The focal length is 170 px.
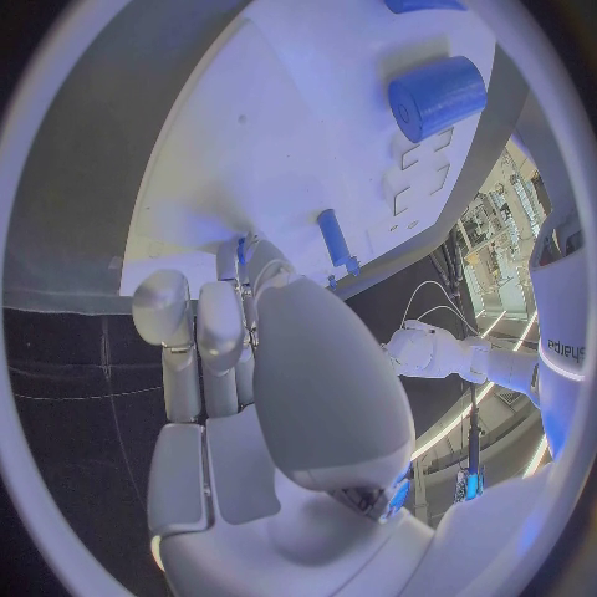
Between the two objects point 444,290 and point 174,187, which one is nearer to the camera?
point 174,187

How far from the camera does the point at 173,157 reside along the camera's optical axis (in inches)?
2.44

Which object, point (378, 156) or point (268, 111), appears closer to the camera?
point (268, 111)

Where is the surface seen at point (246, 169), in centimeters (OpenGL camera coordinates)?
(-2.8, 6.4, -9.0)

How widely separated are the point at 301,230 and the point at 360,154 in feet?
0.274

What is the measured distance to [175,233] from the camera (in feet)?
0.346

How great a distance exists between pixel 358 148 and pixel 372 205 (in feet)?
0.265

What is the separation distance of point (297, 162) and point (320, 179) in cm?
2.6

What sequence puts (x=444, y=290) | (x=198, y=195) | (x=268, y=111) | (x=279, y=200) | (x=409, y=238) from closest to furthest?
1. (x=268, y=111)
2. (x=198, y=195)
3. (x=279, y=200)
4. (x=409, y=238)
5. (x=444, y=290)

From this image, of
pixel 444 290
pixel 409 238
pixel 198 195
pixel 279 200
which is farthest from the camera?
pixel 444 290

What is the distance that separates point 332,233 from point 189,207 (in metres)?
0.109

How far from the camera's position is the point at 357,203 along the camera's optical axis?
15.8cm

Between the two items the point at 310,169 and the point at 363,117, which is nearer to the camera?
the point at 363,117

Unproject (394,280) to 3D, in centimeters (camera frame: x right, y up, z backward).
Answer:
(47.1, 6.7, -69.2)

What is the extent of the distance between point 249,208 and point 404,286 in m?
0.777

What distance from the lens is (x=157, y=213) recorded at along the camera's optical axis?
0.084 m

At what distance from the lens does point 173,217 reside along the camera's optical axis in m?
0.093

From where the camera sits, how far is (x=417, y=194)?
0.135m

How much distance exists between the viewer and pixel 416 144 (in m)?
0.089

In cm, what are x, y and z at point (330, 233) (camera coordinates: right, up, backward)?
(3.1, 4.4, -13.5)

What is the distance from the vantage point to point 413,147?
0.301 ft

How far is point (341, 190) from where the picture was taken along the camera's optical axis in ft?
0.448
